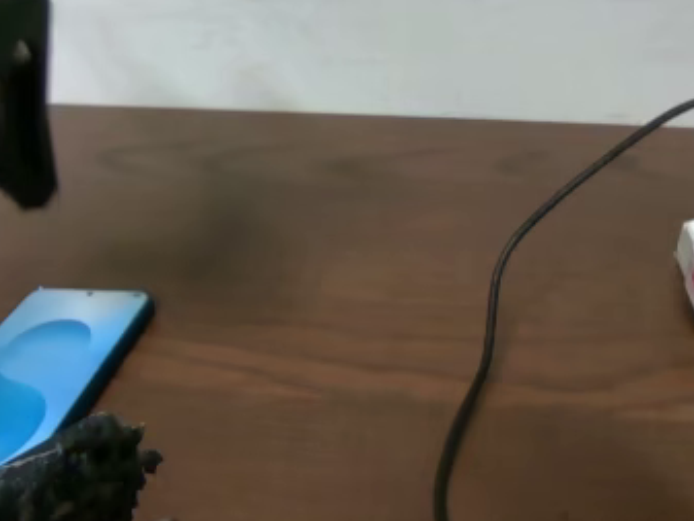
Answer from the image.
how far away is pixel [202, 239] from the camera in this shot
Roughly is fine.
around 46 cm

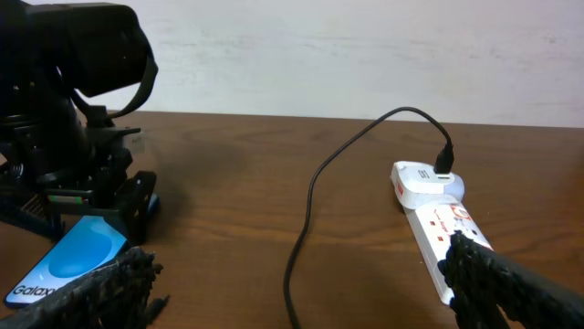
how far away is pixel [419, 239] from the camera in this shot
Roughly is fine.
around 32 cm

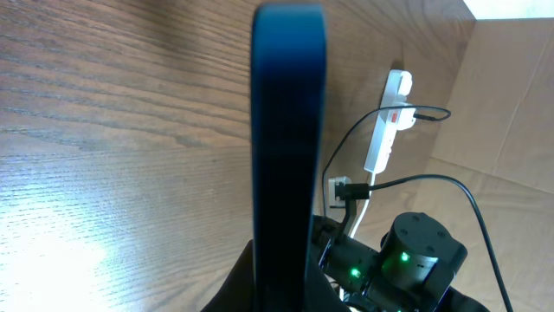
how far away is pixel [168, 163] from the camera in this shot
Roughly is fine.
around 28 cm

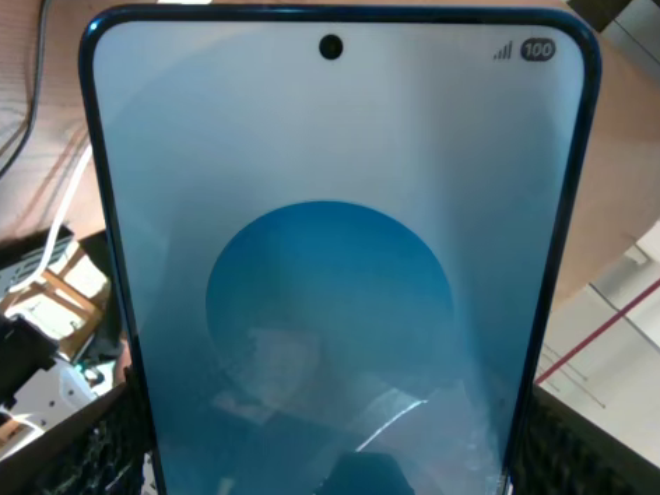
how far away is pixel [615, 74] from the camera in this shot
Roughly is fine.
around 77 cm

